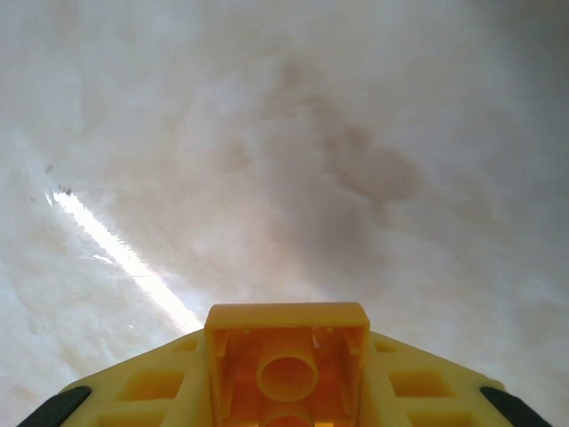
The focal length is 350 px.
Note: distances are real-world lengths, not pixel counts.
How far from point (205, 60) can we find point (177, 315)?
0.108 metres

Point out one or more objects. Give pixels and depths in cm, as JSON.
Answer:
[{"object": "orange lego", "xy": [286, 365], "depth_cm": 7.5}]

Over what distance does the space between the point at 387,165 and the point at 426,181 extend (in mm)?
18

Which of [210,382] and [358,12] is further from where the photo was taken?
[358,12]

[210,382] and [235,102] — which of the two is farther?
[235,102]

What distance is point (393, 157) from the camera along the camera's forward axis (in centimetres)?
14.4

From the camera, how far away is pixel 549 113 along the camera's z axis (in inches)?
5.61

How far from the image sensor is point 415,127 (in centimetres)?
14.2

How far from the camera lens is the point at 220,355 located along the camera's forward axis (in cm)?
7.2

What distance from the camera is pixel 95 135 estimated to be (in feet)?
0.453

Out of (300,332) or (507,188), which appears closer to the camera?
(300,332)

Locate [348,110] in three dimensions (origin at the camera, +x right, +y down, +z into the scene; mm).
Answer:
(26, -43, 140)

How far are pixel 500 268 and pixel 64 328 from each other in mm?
197

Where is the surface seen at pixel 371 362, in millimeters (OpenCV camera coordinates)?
(18, 30, 71)

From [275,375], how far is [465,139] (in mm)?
123

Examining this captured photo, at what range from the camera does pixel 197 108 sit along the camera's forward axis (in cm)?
13.7

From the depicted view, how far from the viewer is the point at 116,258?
0.489 feet

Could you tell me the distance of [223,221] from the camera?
14.7 centimetres
